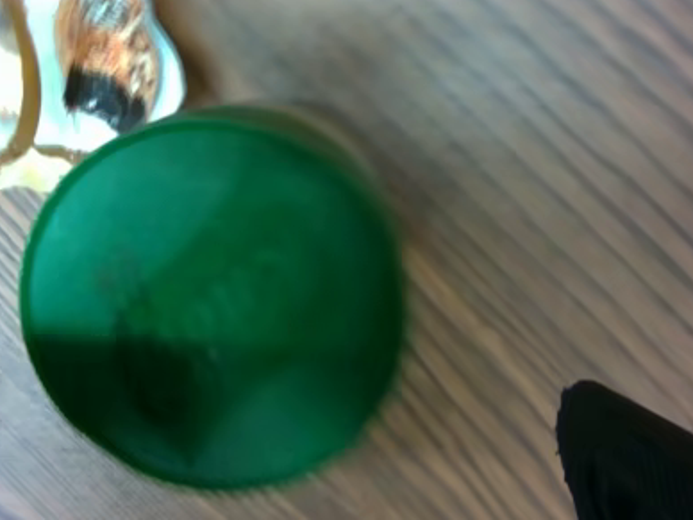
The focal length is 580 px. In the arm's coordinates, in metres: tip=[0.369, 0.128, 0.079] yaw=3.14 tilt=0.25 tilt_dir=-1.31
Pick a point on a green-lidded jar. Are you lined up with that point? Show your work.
Green-lidded jar: at (213, 317)
Spot straight below the gripper: (282, 403)
Error right in the picture ≈ -0.011 m
Error up in the picture ≈ 0.015 m
Picture right, in the arm's axes = (cos(yaw), sin(yaw)) = (cos(3.14), sin(3.14)) = (-1.000, 0.002)
Picture up, in the arm's axes = (-sin(yaw), cos(yaw)) = (-0.002, -1.000)
Move = error right · picture right + error up · picture up = -0.011 · (-1.000, 0.002) + 0.015 · (-0.002, -1.000) = (0.011, -0.015) m
New position = tip + move = (0.369, 0.128) + (0.011, -0.015) = (0.380, 0.113) m
Length of the move = √(0.011² + (-0.015)²) = 0.019 m
Lined up (within 0.02 m)? 0.019 < 0.02, so yes
